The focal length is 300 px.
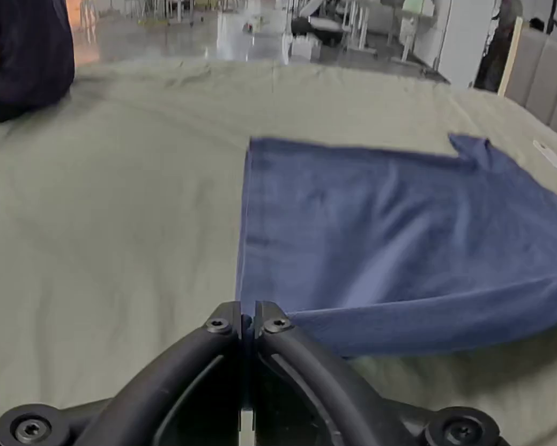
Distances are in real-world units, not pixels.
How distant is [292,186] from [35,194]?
0.391 m

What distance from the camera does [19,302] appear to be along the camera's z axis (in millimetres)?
237

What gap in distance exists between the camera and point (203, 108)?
0.627 metres

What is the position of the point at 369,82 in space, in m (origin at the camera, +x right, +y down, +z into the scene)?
(0.309, -0.448, 0.908)

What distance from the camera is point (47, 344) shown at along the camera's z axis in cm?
21.8

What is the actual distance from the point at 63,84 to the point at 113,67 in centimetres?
29.4

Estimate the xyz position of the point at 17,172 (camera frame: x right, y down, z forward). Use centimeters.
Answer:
(-43.9, -6.8, 38.6)

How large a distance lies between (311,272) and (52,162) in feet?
1.492

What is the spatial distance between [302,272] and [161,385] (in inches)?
10.77

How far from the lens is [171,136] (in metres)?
0.519

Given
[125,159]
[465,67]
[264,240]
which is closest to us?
[264,240]

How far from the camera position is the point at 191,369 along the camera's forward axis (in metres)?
0.073

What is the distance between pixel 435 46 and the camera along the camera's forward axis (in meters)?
3.132

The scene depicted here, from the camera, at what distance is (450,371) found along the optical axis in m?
0.258

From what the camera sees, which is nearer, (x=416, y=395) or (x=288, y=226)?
(x=416, y=395)

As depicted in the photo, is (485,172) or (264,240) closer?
(264,240)

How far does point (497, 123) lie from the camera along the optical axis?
0.800 m

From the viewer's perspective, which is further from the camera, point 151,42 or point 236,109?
point 151,42

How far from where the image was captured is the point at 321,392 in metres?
0.067

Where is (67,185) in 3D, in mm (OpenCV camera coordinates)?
(-313, -45, 381)

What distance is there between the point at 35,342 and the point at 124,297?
4.08 inches

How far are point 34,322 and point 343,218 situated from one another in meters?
0.383

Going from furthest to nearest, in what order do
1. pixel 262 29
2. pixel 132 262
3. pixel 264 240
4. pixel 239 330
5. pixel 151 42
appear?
pixel 262 29, pixel 151 42, pixel 264 240, pixel 132 262, pixel 239 330
